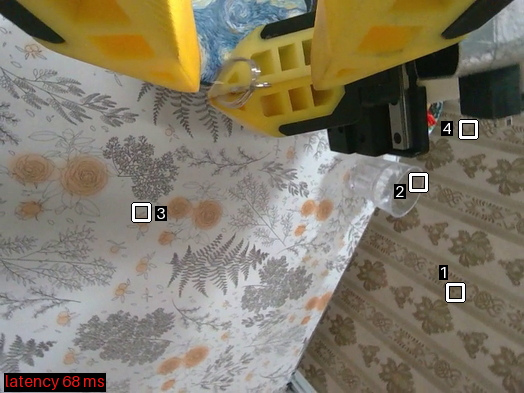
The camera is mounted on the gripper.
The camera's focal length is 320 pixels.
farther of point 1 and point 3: Point 1
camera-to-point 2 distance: 50.2 cm
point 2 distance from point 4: 21.4 cm
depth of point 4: 60.8 cm
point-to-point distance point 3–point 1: 55.0 cm
